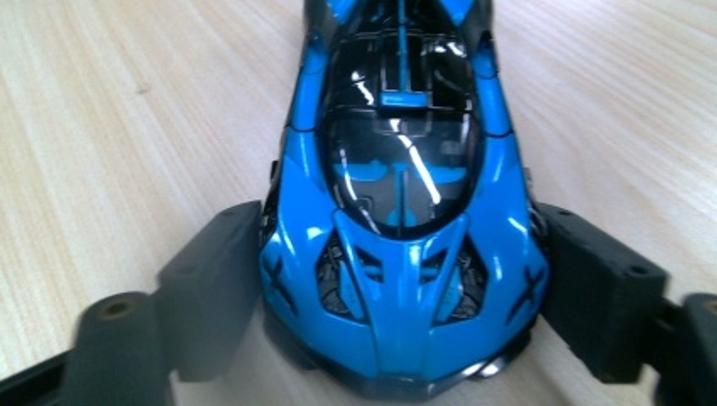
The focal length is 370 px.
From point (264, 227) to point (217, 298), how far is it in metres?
0.019

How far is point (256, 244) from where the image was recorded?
8.1cm

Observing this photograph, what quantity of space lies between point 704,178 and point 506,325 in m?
0.103

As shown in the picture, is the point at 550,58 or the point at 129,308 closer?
the point at 129,308

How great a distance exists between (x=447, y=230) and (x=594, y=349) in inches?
1.30

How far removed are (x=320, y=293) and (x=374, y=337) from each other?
13 mm

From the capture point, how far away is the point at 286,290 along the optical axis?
7.3cm

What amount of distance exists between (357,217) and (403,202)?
10mm

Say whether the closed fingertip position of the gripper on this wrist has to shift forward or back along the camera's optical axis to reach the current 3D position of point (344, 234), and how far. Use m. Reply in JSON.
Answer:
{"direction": "back", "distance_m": 0.037}

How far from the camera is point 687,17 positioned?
161mm

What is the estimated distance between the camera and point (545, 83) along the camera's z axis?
0.465 ft

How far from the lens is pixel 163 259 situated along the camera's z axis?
10.7 cm

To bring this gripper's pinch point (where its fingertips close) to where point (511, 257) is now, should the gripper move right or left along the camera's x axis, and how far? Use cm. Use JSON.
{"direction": "right", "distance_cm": 2.2}

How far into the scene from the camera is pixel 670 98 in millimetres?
137

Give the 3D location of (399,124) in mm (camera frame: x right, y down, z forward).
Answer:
(9, -17, 81)

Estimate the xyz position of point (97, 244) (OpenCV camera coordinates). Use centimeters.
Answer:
(-7.9, 1.3, 11.0)

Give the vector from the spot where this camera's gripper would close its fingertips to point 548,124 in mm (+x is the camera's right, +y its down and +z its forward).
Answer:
(60, -35, 19)

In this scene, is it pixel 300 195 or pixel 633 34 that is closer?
pixel 300 195

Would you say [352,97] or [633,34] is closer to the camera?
[352,97]

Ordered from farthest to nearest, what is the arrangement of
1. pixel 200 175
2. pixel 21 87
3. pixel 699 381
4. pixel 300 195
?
pixel 21 87, pixel 200 175, pixel 300 195, pixel 699 381

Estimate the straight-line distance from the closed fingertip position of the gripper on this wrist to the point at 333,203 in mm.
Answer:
37

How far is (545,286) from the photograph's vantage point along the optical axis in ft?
0.243

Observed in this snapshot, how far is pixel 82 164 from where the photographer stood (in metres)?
0.125

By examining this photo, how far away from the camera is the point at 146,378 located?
0.045m

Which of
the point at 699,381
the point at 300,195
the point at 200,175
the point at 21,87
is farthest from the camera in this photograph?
the point at 21,87

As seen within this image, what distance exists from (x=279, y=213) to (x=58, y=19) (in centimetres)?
17.3

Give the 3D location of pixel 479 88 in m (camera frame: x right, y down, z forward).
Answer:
(0.031, -0.029, 0.094)
